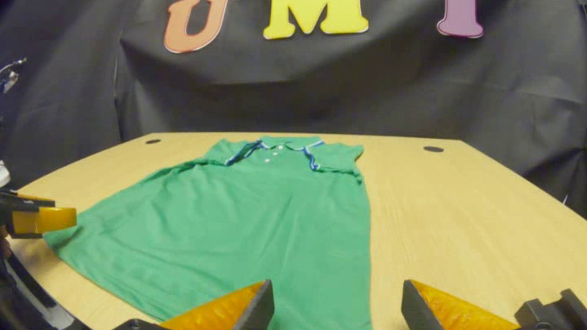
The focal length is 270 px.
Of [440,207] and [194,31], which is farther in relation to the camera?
[194,31]

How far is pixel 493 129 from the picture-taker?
60.3 centimetres

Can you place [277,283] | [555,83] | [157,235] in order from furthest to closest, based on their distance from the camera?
[555,83], [157,235], [277,283]

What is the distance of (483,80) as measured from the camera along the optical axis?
58.4cm

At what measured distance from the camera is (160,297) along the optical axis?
0.634 ft

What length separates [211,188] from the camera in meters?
0.42

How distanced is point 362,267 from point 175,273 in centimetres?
19.1

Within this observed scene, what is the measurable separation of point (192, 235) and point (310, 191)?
0.638ft

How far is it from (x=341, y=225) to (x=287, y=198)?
0.343 ft

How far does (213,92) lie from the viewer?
880 millimetres

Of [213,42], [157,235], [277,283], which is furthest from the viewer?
[213,42]

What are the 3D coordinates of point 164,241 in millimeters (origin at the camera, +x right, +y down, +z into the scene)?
(-163, 102, 282)

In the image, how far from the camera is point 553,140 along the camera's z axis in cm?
45.6

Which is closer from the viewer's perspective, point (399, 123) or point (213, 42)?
point (399, 123)

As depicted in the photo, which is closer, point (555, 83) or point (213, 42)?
point (555, 83)

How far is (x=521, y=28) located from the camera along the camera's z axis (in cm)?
44.4

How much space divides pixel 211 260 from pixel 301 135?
1.876 feet

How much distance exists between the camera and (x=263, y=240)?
0.29m

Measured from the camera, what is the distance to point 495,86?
568 mm

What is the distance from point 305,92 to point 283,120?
127 mm

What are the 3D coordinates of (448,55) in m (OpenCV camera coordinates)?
(0.436, -0.373, 0.606)

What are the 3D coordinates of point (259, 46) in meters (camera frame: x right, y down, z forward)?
(-0.131, -0.446, 0.789)

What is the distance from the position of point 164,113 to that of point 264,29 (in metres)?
0.54
